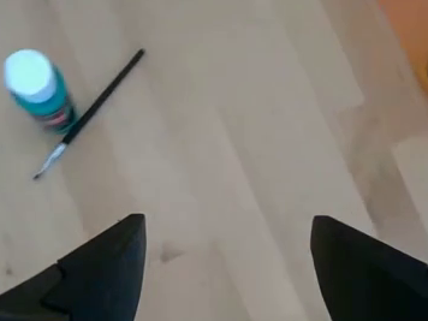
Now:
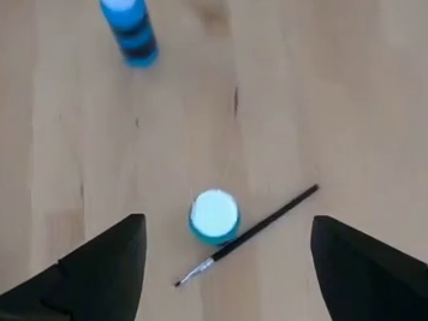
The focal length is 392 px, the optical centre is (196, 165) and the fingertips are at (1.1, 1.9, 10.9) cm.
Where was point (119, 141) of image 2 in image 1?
out of view
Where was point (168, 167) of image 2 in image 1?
out of view
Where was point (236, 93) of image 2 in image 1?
out of view
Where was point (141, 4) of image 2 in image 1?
out of view
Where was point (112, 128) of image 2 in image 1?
out of view
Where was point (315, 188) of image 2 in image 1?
[141, 53]
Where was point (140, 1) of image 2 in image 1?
out of view
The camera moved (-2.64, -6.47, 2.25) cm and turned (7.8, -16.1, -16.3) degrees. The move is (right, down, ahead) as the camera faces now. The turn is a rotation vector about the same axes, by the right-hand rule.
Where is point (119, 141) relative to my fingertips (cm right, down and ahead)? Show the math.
In image 1: out of view, so can't triangulate
Depth ≈ 34.5 cm
Right of the camera = (x - centre x) × depth / focal length = (119 - 196) × 34.5 / 392 = -6.8 cm
Down from the camera = (y - centre y) × depth / focal length = (141 - 165) × 34.5 / 392 = -2.1 cm
Offset = (right, down, depth) - fingertips = (-6.8, -2.1, 34.5) - (1.1, 1.9, 10.9) = (-7.9, -4.0, 23.6) cm
Between the fingers? no
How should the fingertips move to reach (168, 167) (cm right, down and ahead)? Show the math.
In image 1: out of view, so can't triangulate
Depth ≈ 33.7 cm
Right of the camera = (x - centre x) × depth / focal length = (168 - 196) × 33.7 / 392 = -2.4 cm
Down from the camera = (y - centre y) × depth / focal length = (167 - 165) × 33.7 / 392 = 0.2 cm
Offset = (right, down, depth) - fingertips = (-2.4, 0.2, 33.7) - (1.1, 1.9, 10.9) = (-3.5, -1.7, 22.8) cm
Between the fingers? no
